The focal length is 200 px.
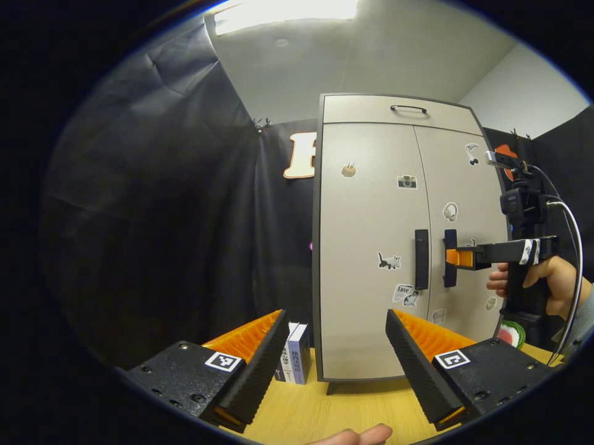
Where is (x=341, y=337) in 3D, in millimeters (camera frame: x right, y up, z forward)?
(89, -304, 378)

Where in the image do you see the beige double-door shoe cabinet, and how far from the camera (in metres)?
(367, 247), 0.397 metres

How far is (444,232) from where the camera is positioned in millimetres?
334

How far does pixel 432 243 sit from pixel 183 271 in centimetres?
66.9

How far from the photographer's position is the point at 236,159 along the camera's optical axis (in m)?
0.837

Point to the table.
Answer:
(342, 408)

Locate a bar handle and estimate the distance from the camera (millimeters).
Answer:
(408,109), 436 millimeters

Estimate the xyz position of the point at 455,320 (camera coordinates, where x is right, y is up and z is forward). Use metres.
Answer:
(0.361, -0.272, 0.301)

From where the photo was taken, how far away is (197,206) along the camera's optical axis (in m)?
0.587

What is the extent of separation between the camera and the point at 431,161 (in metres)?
0.389

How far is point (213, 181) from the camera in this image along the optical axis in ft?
2.206

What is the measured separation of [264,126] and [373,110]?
83.6cm

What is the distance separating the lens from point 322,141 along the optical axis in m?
0.476

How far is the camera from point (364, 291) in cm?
38.3

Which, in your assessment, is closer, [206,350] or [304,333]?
[206,350]

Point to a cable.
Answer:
(580, 272)

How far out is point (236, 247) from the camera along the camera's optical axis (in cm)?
82.6

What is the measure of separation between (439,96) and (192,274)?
9.255 feet

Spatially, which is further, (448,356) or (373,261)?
(373,261)

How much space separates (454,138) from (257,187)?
913 mm

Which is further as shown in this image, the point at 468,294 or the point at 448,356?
the point at 468,294
